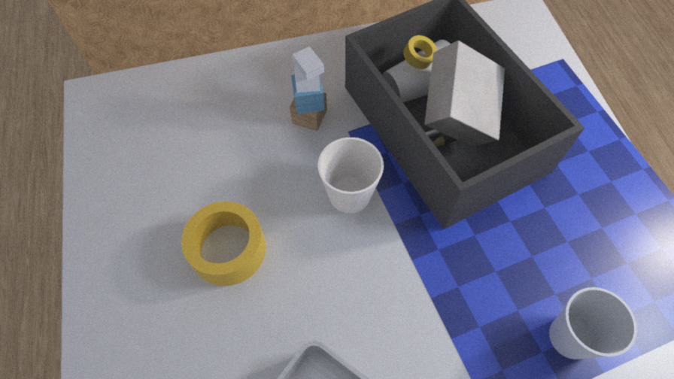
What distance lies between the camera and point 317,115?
79.6cm

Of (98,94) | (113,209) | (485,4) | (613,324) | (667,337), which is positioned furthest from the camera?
(485,4)

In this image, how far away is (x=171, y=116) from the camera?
2.759 feet

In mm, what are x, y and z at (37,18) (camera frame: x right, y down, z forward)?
(-1119, -641, 1901)

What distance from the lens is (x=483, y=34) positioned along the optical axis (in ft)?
2.54

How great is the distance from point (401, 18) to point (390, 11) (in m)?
0.39

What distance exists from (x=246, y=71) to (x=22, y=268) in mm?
1012

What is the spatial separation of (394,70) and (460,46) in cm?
11.9

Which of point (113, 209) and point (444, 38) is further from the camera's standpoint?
point (444, 38)

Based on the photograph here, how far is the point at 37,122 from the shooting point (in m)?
1.68

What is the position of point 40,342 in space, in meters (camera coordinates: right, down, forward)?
(-0.782, 0.404, 1.339)

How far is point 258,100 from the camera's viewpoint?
0.86 meters

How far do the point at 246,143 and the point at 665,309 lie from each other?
2.119 ft

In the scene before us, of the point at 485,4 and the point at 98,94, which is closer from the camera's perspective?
the point at 98,94

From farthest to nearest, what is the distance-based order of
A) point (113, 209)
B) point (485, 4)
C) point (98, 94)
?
point (485, 4)
point (98, 94)
point (113, 209)

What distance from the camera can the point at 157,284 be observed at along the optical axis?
2.316ft

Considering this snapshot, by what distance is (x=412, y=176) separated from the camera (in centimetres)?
76.1

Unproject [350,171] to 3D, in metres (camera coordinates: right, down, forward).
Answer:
(0.020, -0.027, 0.769)

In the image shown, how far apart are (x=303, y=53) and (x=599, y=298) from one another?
502mm

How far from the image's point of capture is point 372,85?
748 mm

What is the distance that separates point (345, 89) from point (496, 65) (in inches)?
9.84

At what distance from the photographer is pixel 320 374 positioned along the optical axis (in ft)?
2.12
